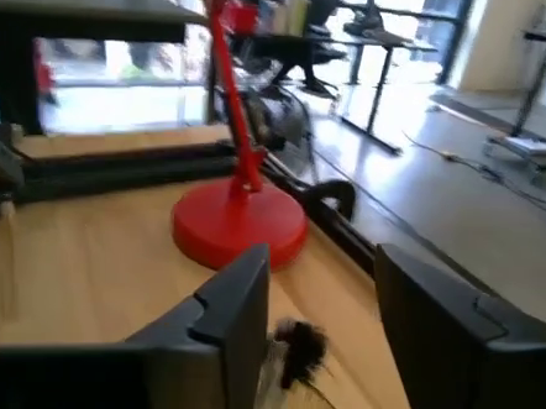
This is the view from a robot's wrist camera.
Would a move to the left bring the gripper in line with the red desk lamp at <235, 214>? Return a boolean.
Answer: true
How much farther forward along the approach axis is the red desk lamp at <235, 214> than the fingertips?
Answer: Close to 11.8 in.
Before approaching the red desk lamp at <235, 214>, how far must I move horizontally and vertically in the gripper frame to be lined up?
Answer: It's 2.9 in to the left and 4.7 in down in the gripper's frame.
